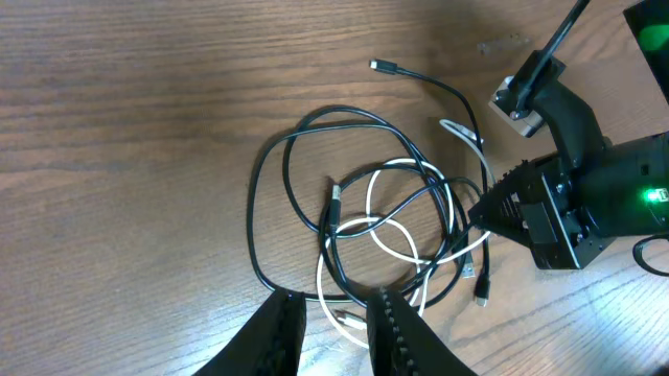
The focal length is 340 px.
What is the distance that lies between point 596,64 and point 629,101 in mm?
72

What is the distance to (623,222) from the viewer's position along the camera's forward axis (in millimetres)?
196

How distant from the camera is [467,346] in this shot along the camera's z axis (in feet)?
1.049

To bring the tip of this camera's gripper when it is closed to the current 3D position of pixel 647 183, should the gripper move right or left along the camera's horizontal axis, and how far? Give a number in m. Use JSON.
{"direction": "right", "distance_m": 0.170}

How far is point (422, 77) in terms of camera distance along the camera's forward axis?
1.156ft

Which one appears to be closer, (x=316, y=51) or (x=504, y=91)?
(x=504, y=91)

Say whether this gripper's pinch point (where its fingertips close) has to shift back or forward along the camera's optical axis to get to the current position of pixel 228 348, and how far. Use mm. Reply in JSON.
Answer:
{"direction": "back", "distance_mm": 32}

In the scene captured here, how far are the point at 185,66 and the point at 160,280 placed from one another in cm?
17.1

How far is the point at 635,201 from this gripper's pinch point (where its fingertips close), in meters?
0.193

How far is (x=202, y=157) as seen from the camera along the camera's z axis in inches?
10.67

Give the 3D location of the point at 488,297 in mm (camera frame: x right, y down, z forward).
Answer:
(150, 108, 335)

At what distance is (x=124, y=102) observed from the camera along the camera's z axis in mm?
259

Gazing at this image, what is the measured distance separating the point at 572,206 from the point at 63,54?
37.5cm

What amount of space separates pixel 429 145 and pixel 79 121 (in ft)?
0.977

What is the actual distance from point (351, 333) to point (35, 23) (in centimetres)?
34.2

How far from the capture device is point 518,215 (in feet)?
0.820

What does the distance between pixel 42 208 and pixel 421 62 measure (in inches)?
13.80

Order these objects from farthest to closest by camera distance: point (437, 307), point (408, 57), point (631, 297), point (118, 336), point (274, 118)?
point (631, 297) > point (408, 57) > point (437, 307) > point (274, 118) > point (118, 336)

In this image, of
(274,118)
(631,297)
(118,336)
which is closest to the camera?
(118,336)

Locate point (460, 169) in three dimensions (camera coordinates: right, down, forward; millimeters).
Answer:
(127, -19, 351)

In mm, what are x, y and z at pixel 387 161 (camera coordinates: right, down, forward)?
(48, -26, 324)

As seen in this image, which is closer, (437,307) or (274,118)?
(274,118)

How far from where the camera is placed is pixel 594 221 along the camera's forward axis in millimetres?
210

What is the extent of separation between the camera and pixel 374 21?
34.7 cm

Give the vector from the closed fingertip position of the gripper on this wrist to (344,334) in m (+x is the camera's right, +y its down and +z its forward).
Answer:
(0.007, 0.089, 0.189)

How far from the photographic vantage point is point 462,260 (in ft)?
1.077

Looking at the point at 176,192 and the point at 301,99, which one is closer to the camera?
the point at 176,192
